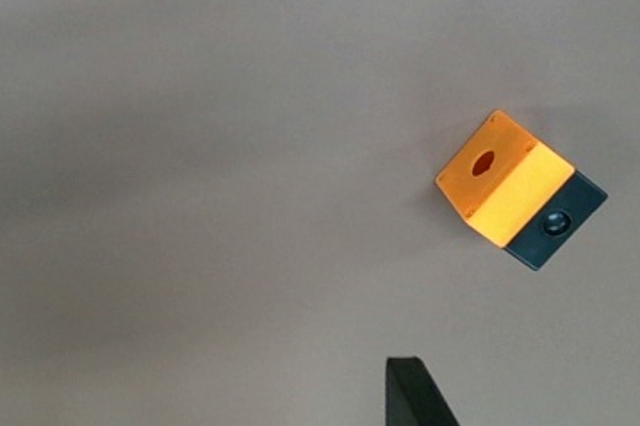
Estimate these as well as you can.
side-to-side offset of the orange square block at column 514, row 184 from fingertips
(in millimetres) 200mm right
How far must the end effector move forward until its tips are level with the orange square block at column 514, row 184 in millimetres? 285mm
